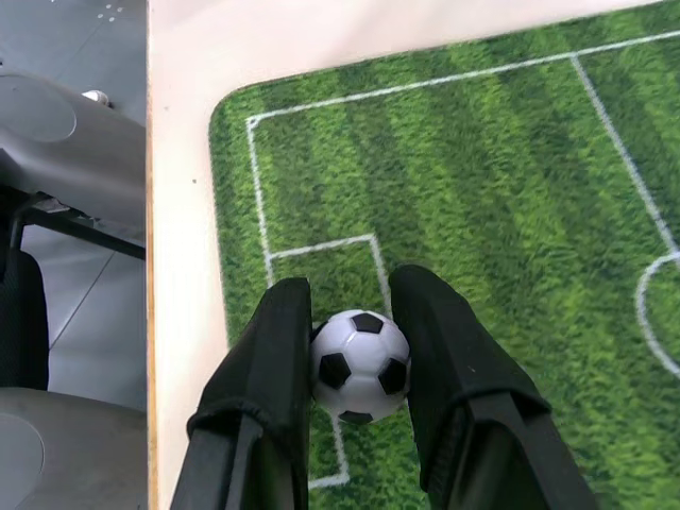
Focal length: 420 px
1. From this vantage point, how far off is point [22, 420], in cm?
around 23.9 centimetres
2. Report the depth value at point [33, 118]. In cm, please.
around 29.7 centimetres
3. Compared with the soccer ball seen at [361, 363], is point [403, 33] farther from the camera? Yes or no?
yes
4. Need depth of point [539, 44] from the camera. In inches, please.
around 5.7 inches
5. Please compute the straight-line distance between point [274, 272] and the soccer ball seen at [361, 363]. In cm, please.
around 5.3 centimetres
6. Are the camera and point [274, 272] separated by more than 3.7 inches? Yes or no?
yes
